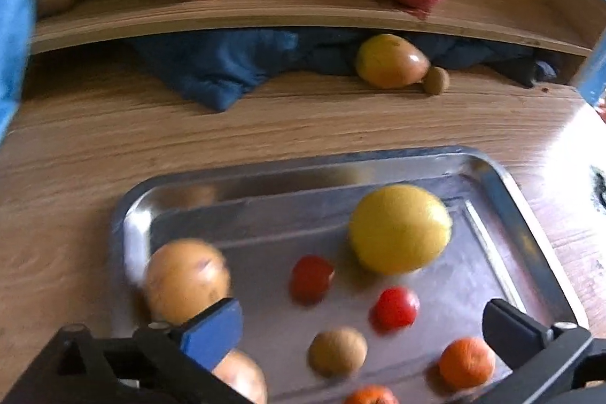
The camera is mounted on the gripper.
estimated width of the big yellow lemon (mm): 62
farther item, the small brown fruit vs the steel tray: steel tray
